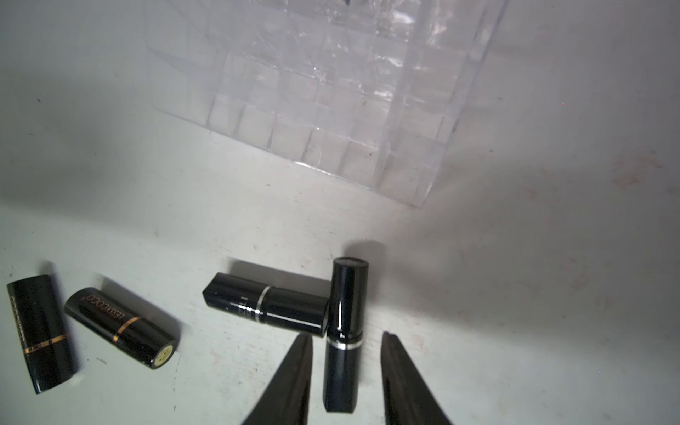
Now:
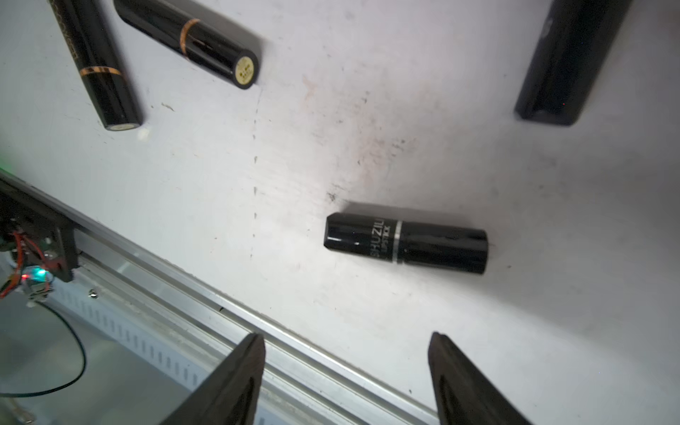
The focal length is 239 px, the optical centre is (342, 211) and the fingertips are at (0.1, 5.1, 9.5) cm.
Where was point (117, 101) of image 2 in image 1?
[54, 369]
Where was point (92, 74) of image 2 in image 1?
[35, 351]
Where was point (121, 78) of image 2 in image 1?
[63, 341]
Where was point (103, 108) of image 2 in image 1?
[40, 378]
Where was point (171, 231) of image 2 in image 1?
out of view
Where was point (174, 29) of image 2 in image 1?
[112, 327]
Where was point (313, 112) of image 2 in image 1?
[219, 374]
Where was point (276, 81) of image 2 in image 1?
[191, 350]
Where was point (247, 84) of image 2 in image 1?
[164, 362]
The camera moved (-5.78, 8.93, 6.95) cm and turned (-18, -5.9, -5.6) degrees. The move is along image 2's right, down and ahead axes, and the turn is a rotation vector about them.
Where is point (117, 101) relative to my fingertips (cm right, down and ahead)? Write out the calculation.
In image 1: (54, 369)
Lens distortion: small, but non-square pixels can throw off triangulation
Estimated depth ≈ 14.8 cm
Right of the camera ≈ -14.0 cm
Down from the camera ≈ -6.4 cm
From the fingertips = (right, down, depth) − fingertips = (-14.0, -6.4, 14.8) − (0.1, 5.1, 9.5) = (-14.1, -11.5, 5.3) cm
Between the fingers? no
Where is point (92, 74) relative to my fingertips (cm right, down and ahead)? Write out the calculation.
In image 1: (35, 351)
Lens distortion: small, but non-square pixels can throw off triangulation
Estimated depth ≈ 14.4 cm
Right of the camera ≈ -15.1 cm
Down from the camera ≈ -7.7 cm
From the fingertips = (right, down, depth) − fingertips = (-15.1, -7.7, 14.4) − (0.1, 5.1, 9.5) = (-15.2, -12.8, 4.9) cm
Between the fingers? no
